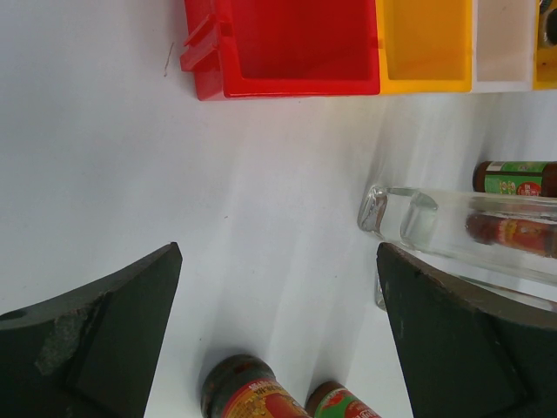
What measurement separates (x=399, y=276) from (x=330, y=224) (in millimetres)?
218

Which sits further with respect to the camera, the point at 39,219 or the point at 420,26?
the point at 420,26

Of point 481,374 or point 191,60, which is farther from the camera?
point 191,60

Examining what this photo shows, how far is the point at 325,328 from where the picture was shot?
35.2 centimetres

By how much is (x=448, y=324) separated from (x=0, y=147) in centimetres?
24.3

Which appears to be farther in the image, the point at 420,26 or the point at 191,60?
the point at 420,26

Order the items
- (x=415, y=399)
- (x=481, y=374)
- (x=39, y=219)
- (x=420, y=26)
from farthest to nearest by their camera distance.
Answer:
(x=420, y=26) → (x=39, y=219) → (x=415, y=399) → (x=481, y=374)

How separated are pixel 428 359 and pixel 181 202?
0.20m

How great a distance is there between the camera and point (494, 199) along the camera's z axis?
10.52 inches

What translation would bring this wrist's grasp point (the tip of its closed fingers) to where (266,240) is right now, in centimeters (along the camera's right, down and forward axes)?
(-1.1, 0.8, 15.2)

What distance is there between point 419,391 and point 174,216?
201 millimetres

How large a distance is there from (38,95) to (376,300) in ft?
1.18

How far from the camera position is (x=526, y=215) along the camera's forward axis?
246 millimetres

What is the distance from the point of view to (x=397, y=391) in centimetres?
43.4

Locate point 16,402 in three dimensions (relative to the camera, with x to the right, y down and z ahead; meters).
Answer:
(-0.050, 0.036, 0.063)

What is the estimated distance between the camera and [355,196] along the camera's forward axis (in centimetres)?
35.2

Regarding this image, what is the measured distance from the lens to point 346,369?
37.7 centimetres

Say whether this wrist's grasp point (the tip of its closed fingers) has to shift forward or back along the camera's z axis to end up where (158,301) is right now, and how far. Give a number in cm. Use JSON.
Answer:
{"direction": "back", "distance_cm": 2.4}

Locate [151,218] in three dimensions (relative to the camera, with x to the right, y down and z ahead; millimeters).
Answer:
(-94, 5, 246)

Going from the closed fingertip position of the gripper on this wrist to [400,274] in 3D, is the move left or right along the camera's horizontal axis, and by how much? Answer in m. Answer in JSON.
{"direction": "right", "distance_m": 0.044}

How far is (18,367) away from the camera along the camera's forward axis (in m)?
0.06

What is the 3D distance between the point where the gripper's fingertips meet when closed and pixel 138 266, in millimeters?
58

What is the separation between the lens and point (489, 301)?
0.271ft

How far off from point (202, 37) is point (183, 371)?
9.64 inches

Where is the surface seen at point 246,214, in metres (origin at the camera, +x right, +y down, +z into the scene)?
(-0.029, 0.002, 0.287)

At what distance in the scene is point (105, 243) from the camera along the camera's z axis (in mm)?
232

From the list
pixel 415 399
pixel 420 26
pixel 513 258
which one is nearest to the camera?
pixel 415 399
